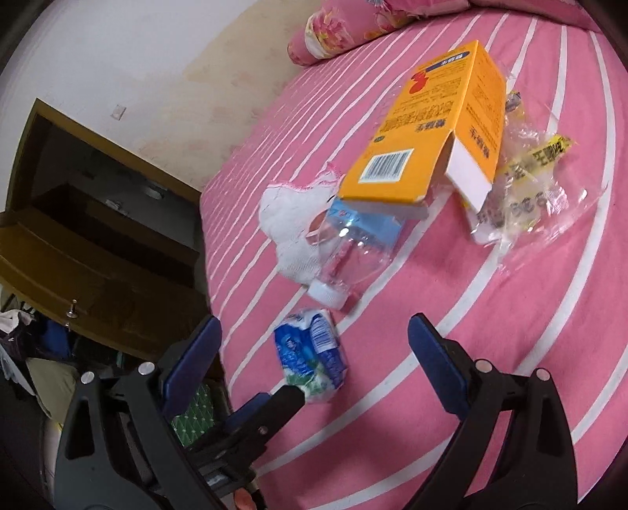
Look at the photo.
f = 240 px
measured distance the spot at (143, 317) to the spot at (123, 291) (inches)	10
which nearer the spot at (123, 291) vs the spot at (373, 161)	spot at (373, 161)
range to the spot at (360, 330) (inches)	7
